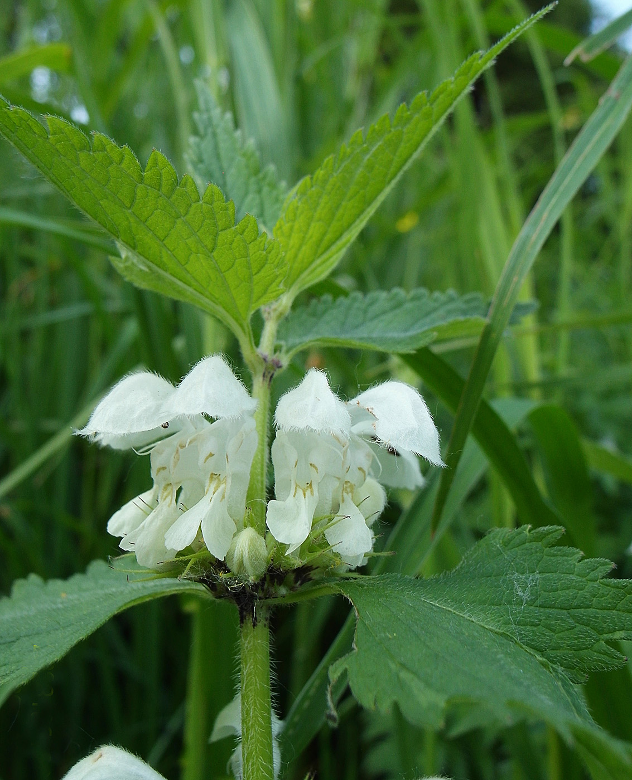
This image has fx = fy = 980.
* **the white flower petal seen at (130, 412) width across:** 0.3 inches
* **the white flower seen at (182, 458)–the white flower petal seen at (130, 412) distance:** 0.4 inches
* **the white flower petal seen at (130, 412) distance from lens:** 5.0 inches
